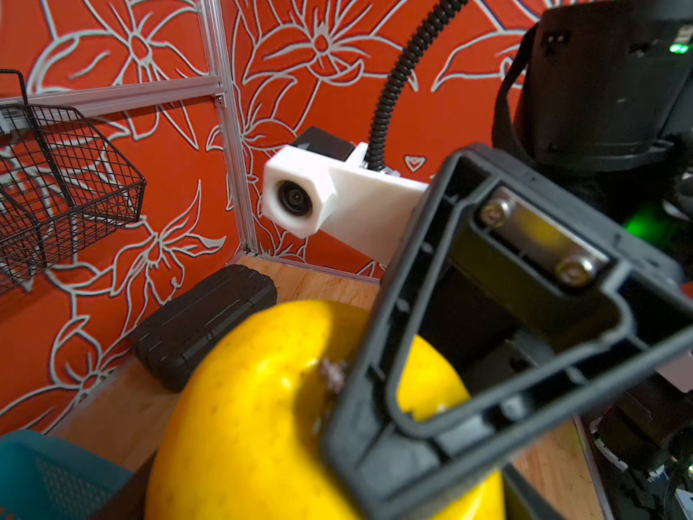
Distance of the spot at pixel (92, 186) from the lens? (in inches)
16.5 in

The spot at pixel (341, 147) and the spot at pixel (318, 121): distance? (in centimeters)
53.6 cm

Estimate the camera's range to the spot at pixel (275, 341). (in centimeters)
6.6 cm

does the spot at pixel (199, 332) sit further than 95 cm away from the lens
No

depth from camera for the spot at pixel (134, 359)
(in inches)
20.1 in

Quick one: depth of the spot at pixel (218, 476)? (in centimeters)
4.8 cm

